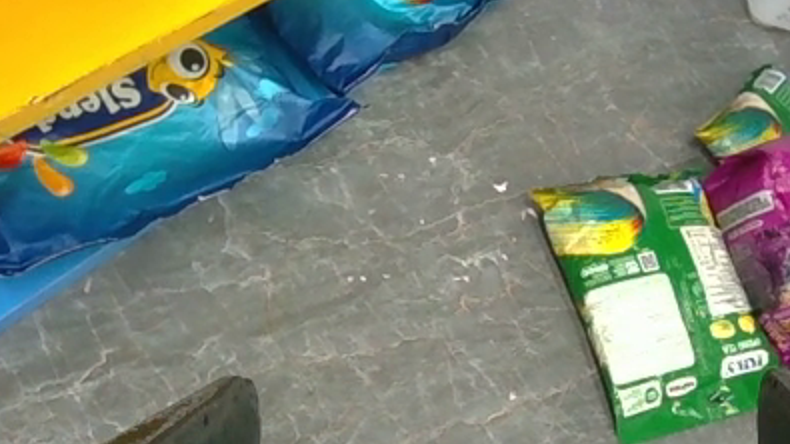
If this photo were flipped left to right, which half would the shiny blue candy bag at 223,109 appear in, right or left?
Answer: right
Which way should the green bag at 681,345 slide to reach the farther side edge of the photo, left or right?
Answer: left
